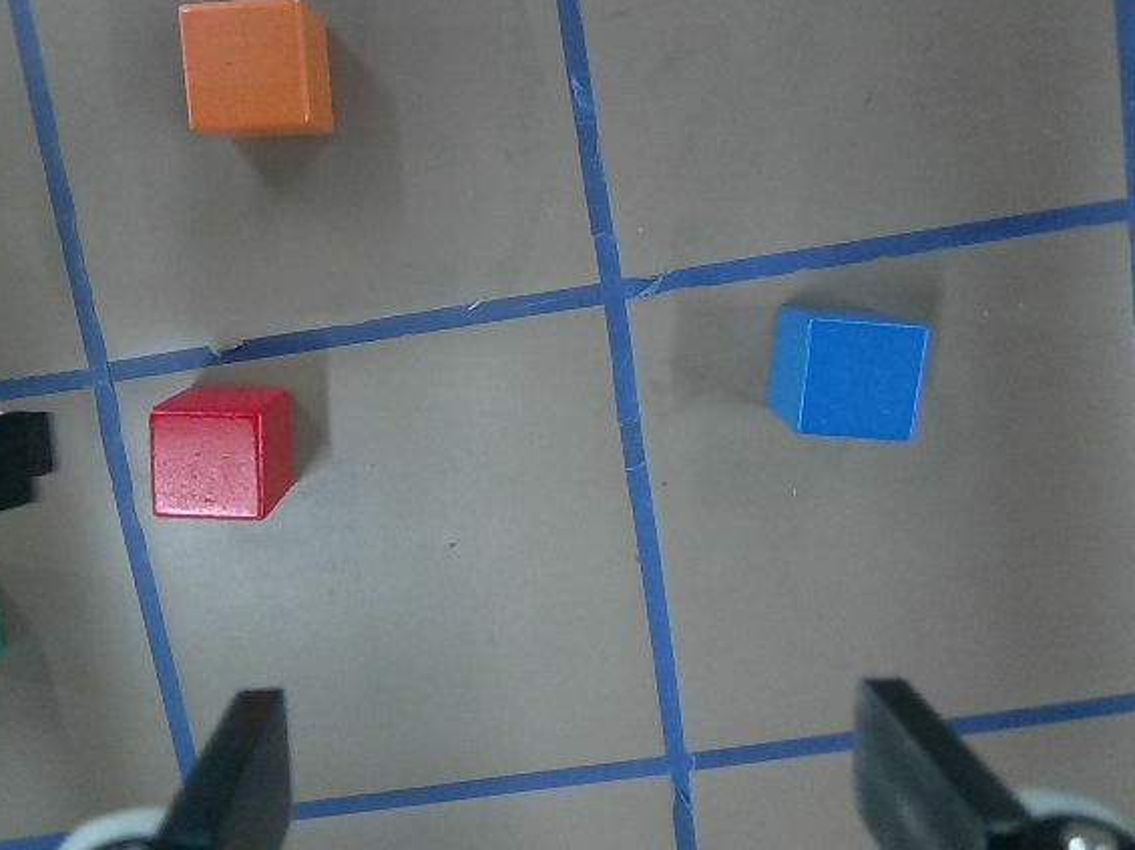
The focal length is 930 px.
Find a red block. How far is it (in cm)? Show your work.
Position in the image: (221, 439)
Edges: (151, 454), (292, 454)
Size in the image = 292 - 151 = 141 px
Physical size ≈ 6.1 cm
Depth = focal length * physical size / size in the image = 930 * 6.1 / 141 = 40.2 cm
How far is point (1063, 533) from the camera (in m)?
0.429
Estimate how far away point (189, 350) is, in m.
0.425
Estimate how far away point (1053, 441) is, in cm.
42.2
